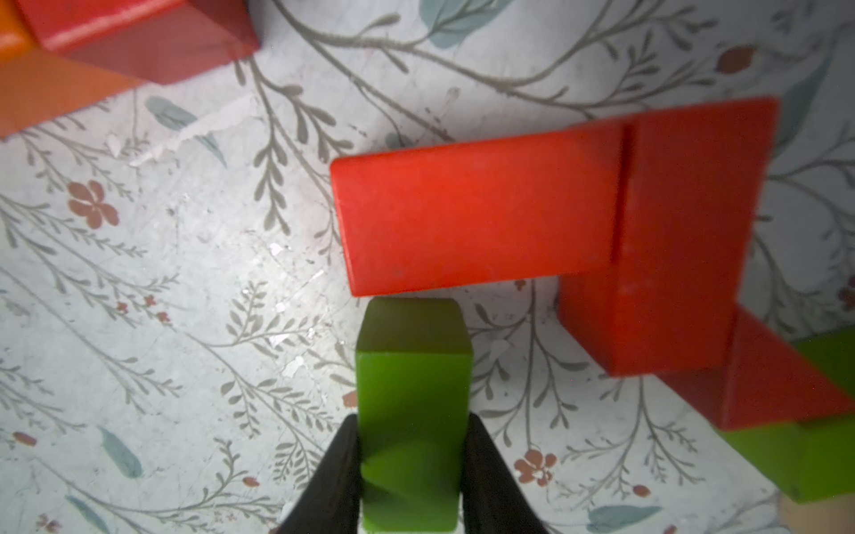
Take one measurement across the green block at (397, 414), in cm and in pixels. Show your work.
Physical size ~ 2.7 cm
Opposite edges: (358, 414), (467, 414)
Size in pixels = 467 - 358 = 109 px
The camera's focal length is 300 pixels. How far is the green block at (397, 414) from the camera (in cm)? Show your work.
Depth = focal length * physical size / size in pixels = 300 * 2.7 / 109 = 7.4 cm
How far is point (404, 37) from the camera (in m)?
0.079
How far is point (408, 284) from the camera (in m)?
0.068
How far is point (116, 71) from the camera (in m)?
0.067
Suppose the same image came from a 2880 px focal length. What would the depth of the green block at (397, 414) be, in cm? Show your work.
Depth = focal length * physical size / size in pixels = 2880 * 2.7 / 109 = 71.3 cm
